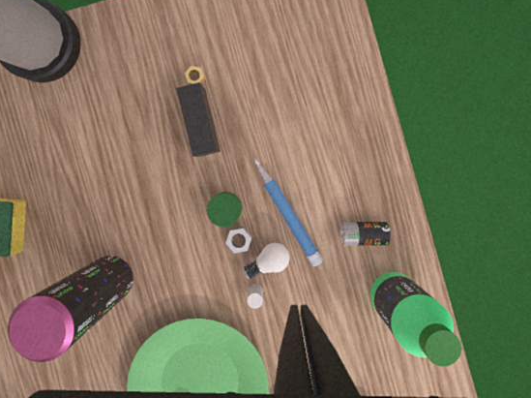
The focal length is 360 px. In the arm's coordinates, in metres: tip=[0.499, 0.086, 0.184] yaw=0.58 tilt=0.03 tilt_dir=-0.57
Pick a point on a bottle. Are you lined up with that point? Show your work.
Bottle: pixel (416, 319)
Going straight down, the gripper lands at: (279, 212)
Gap right in the image ≈ 0.119 m
Gap up in the image ≈ -0.081 m
Image right, in the arm's axes = (cos(yaw), sin(yaw)) = (cos(0.58), sin(0.58)) = (0.836, 0.548)
Image up, in the arm's axes = (-sin(yaw), cos(yaw)) = (-0.548, 0.836)
Move = gap right × image right + gap up × image up = 0.119 × (0.836, 0.548) + (-0.081) × (-0.548, 0.836) = (0.144, -0.003) m
Target = tip + move = (0.499, 0.086) + (0.144, -0.003) = (0.643, 0.083) m
Distance to move = √(0.144² + (-0.003)²) = 0.144 m
Lined up (within 0.02 m)? 0.144 ≥ 0.02, so no
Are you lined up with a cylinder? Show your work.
Cylinder: pixel (224, 209)
Going straight down, the gripper lands at: (279, 212)
Gap right in the image ≈ -0.060 m
Gap up in the image ≈ 0.007 m
Image right, in the arm's axes = (cos(yaw), sin(yaw)) = (cos(0.58), sin(0.58)) = (0.836, 0.548)
Image up, in the arm's axes = (-sin(yaw), cos(yaw)) = (-0.548, 0.836)
Move = gap right × image right + gap up × image up = -0.060 × (0.836, 0.548) + 0.007 × (-0.548, 0.836) = (-0.054, -0.027) m
Target = tip + move = (0.499, 0.086) + (-0.054, -0.027) = (0.445, 0.059) m
Distance to move = √((-0.054)² + (-0.027)²) = 0.060 m
Lined up (within 0.02 m)? 0.060 ≥ 0.02, so no
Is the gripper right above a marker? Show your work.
Marker: pixel (290, 217)
Going straight down, the gripper lands at: (279, 212)
Gap right in the image ≈ 0.012 m
Gap up in the image ≈ -0.003 m
Image right, in the arm's axes = (cos(yaw), sin(yaw)) = (cos(0.58), sin(0.58)) = (0.836, 0.548)
Image up, in the arm's axes = (-sin(yaw), cos(yaw)) = (-0.548, 0.836)
Move = gap right × image right + gap up × image up = 0.012 × (0.836, 0.548) + (-0.003) × (-0.548, 0.836) = (0.012, 0.004) m
Target = tip + move = (0.499, 0.086) + (0.012, 0.004) = (0.511, 0.090) m
Distance to move = √(0.012² + 0.004²) = 0.013 m
Lined up (within 0.02 m)? 0.013 < 0.02, so yes
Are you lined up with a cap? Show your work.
Cap: pixel (255, 296)
Going straight down, the gripper lands at: (279, 212)
Gap right in the image ≈ -0.026 m
Gap up in the image ≈ -0.086 m
Image right, in the arm's axes = (cos(yaw), sin(yaw)) = (cos(0.58), sin(0.58)) = (0.836, 0.548)
Image up, in the arm's axes = (-sin(yaw), cos(yaw)) = (-0.548, 0.836)
Move = gap right × image right + gap up × image up = -0.026 × (0.836, 0.548) + (-0.086) × (-0.548, 0.836) = (0.025, -0.086) m
Target = tip + move = (0.499, 0.086) + (0.025, -0.086) = (0.524, 0.000) m
Distance to move = √(0.025² + (-0.086)²) = 0.090 m
Lined up (within 0.02 m)? 0.090 ≥ 0.02, so no
